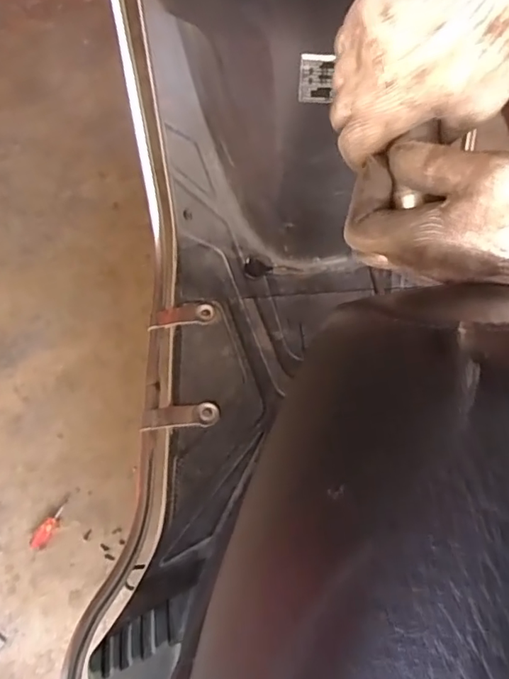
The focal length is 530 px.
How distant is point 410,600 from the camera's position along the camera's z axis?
17.3 centimetres

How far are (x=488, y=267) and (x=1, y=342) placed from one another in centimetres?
97.8

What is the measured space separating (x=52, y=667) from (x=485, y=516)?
878 millimetres

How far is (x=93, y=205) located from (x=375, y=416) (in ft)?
3.412

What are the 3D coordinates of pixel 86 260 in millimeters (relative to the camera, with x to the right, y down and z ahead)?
(-346, -167, 1074)

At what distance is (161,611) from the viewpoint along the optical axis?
487 millimetres

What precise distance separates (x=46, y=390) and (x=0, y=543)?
25.9cm

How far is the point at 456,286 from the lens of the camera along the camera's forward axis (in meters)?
0.283

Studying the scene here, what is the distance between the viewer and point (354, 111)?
303mm

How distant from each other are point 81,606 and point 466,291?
0.824 meters

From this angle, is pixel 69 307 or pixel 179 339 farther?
pixel 69 307

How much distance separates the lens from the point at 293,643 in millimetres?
197

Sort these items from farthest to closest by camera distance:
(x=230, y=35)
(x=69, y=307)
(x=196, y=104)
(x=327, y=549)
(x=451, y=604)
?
(x=69, y=307) > (x=196, y=104) > (x=230, y=35) > (x=327, y=549) > (x=451, y=604)

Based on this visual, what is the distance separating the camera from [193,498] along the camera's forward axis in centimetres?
58.3

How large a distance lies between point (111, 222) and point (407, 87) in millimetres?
931

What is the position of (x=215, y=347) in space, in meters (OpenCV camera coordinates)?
(-0.050, 0.008, 0.681)

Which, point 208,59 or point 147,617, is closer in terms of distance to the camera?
point 147,617

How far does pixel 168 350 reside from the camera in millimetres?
685

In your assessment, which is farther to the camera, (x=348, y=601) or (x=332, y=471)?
(x=332, y=471)

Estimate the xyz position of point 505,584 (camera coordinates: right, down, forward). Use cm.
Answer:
(7.4, 7.1, 15.9)

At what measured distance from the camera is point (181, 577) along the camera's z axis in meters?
0.519

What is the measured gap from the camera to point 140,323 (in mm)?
1016

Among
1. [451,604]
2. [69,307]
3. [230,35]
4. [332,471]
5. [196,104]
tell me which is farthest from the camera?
[69,307]
